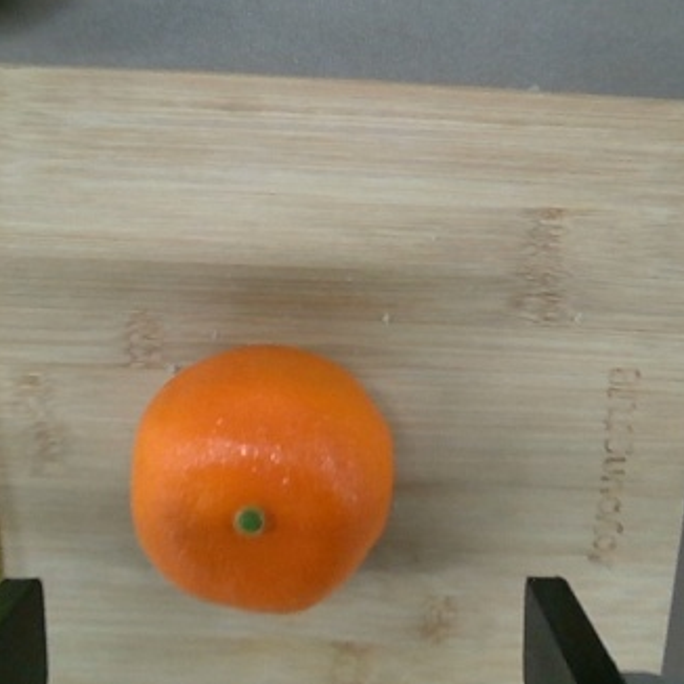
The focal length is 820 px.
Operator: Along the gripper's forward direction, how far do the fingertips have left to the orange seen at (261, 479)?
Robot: 41 millimetres
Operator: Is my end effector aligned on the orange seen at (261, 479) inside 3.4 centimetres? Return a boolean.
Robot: True
